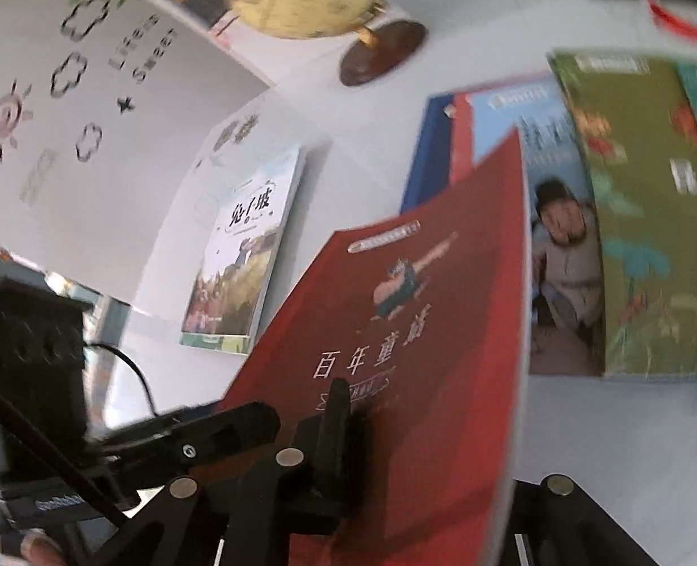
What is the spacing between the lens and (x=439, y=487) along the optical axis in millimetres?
72

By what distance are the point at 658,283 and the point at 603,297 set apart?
0.094 feet

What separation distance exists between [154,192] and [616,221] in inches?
68.41

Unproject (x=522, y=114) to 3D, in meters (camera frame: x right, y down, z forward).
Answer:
(0.120, -0.121, 0.201)

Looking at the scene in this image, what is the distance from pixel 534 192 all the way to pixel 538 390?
0.111 meters

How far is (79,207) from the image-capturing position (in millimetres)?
1170

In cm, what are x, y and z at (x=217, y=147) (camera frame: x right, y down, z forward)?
(-29.1, -30.2, 69.2)

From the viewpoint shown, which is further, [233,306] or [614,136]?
[233,306]

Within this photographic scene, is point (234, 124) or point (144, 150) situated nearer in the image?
point (234, 124)

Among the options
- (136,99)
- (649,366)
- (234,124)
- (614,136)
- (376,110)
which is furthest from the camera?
(136,99)

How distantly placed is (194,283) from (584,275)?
43.2 cm

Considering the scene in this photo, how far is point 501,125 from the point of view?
0.688 ft

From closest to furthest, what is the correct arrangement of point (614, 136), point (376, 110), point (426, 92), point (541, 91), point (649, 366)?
point (649, 366) < point (614, 136) < point (541, 91) < point (426, 92) < point (376, 110)

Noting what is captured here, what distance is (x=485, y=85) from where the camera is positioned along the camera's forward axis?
0.821 feet

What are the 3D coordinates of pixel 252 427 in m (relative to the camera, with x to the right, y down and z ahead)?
(-0.040, 0.058, 0.129)

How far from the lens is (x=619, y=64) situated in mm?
146

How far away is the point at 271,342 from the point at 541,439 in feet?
0.516

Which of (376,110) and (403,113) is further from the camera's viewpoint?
(376,110)

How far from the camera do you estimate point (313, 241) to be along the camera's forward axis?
1.049ft

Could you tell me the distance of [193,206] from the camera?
2.035 ft

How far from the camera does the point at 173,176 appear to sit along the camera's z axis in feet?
4.939

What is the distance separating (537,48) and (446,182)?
18.4cm

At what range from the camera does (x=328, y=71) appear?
484mm
